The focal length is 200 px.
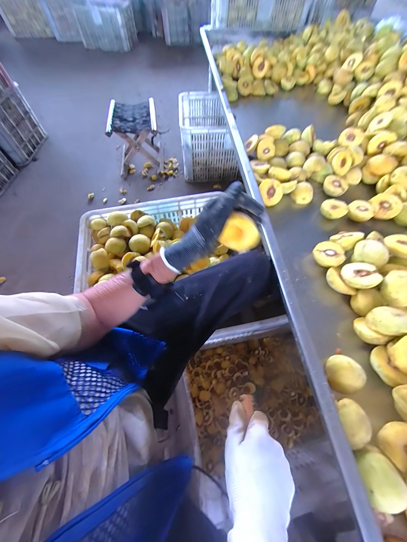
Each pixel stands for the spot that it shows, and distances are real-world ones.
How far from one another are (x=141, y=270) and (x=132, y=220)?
1.474ft

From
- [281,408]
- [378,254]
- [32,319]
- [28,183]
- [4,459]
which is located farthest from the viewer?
[28,183]

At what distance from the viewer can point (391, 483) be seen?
0.27 metres

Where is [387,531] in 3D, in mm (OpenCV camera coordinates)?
(259, 368, 288)

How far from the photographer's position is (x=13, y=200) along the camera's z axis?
110.3cm

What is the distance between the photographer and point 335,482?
0.40 meters

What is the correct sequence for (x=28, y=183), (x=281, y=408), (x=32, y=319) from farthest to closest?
(x=28, y=183) → (x=281, y=408) → (x=32, y=319)

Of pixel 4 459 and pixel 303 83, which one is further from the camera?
pixel 303 83

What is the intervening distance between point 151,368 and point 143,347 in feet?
0.14

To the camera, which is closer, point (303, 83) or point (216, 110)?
point (303, 83)

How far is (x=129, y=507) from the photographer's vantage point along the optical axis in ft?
0.70

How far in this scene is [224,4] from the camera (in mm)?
1109

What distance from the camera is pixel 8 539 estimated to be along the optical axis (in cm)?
13.3

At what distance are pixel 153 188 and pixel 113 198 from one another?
0.722 ft

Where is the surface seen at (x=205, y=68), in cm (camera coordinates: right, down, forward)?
(1.6, -157.3, 159.0)

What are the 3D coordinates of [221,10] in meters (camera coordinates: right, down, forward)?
(0.101, -1.427, 1.122)

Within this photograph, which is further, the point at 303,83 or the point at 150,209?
the point at 303,83

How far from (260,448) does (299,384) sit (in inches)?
21.24

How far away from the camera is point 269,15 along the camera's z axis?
44.25 inches

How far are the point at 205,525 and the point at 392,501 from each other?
26.3cm

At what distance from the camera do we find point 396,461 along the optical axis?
29.1cm

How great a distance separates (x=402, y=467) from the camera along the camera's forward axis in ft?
0.95

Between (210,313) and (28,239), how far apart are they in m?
1.33
